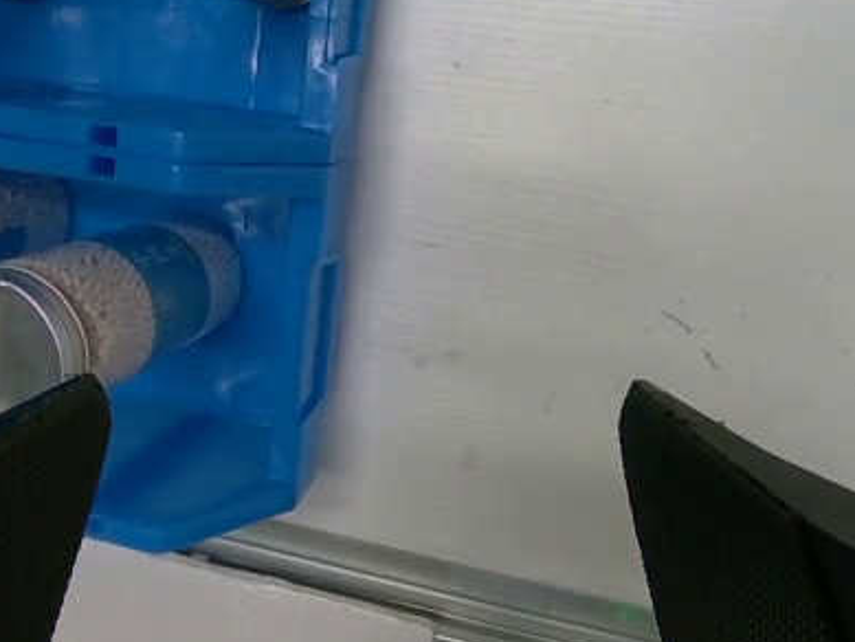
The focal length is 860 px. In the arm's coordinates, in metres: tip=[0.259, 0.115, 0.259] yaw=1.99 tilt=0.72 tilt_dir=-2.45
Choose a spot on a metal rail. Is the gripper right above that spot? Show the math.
Metal rail: pixel (420, 583)
Where the gripper would land: (512, 229)
Offset right in the picture ≈ -0.041 m
Offset up in the picture ≈ -0.183 m
Picture right, in the arm's axes = (cos(yaw), sin(yaw)) = (cos(1.99), sin(1.99)) = (-0.407, 0.913)
Picture up, in the arm's axes = (-sin(yaw), cos(yaw)) = (-0.913, -0.407)
Move = offset right * picture right + offset up * picture up = -0.041 * (-0.407, 0.913) + (-0.183) * (-0.913, -0.407) = (0.184, 0.037) m
New position = tip + move = (0.259, 0.115) + (0.184, 0.037) = (0.443, 0.152) m
Length of the move = sqrt(0.184^2 + 0.037^2) = 0.188 m
Lined up (within 0.02 m)? 0.188 >= 0.02, so no
